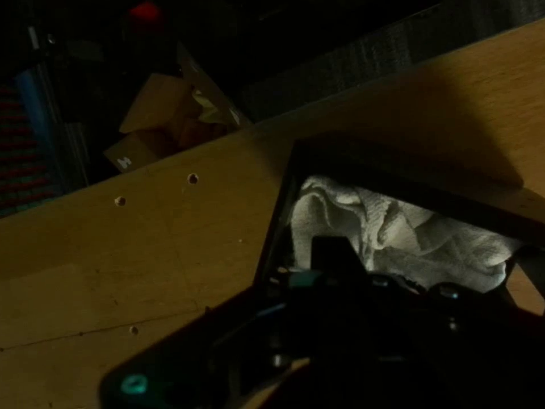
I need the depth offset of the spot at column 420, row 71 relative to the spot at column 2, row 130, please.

-37.2 inches

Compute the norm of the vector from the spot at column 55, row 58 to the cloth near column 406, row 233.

13.1 inches

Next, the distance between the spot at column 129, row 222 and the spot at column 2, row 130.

43.9 inches

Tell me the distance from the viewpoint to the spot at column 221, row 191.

14.0 inches

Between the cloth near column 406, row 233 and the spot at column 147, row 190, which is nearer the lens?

the cloth near column 406, row 233

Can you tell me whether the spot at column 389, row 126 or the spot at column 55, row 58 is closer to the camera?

the spot at column 389, row 126

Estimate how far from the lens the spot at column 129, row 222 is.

15.4 inches

